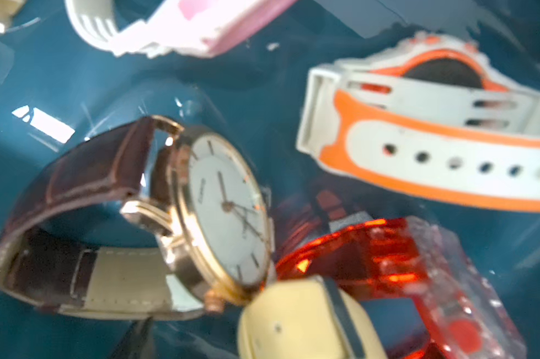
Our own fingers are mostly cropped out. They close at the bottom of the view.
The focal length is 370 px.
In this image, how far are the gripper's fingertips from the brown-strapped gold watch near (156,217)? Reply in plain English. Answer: The separation between the fingertips and the brown-strapped gold watch near (156,217) measures 44 mm.
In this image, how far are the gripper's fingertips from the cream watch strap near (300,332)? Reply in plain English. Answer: The separation between the fingertips and the cream watch strap near (300,332) measures 33 mm.
